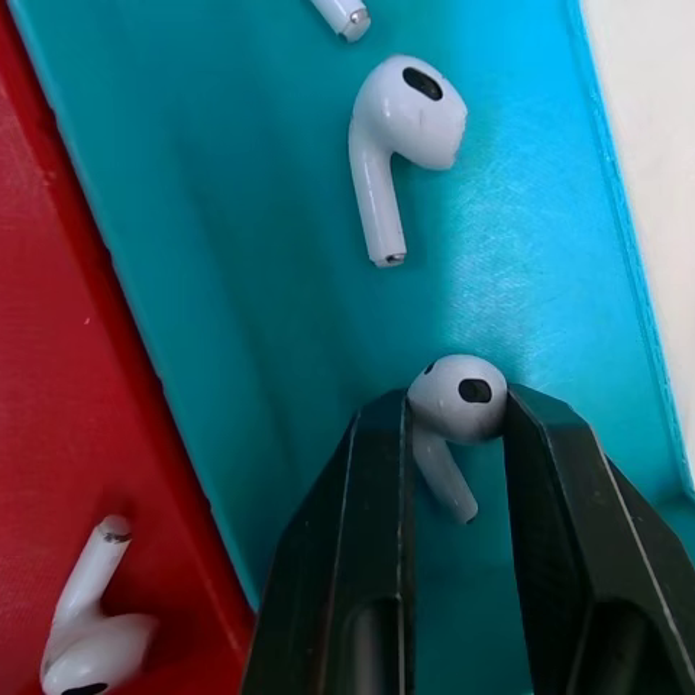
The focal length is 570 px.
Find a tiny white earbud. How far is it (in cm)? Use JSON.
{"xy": [458, 398], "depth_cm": 8.8}
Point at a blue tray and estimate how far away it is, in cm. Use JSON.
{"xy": [210, 158], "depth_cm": 9.5}
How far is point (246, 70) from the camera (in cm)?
9.4
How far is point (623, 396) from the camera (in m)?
0.111
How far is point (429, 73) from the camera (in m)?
0.086
